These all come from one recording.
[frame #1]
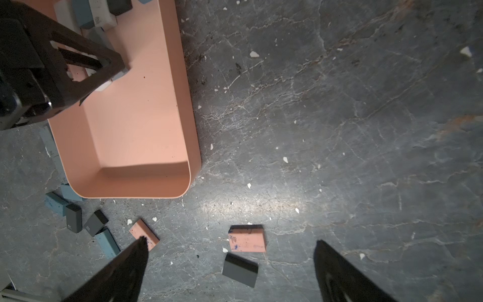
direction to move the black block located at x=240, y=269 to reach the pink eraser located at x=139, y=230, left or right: left
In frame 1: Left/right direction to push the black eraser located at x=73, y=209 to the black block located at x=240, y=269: right.
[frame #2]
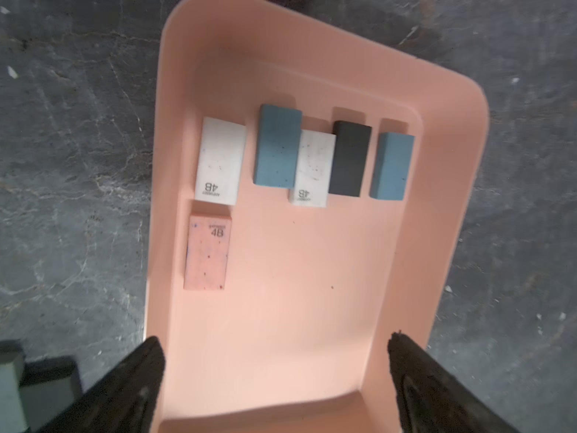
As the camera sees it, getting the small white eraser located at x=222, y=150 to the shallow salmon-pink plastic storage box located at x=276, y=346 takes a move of 3.0cm to the right, 12.6cm down and 4.8cm forward.
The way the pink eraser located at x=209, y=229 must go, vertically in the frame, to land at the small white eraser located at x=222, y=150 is up.
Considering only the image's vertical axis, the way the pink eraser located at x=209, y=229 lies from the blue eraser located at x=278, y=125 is down.
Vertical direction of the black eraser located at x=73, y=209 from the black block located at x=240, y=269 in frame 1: up
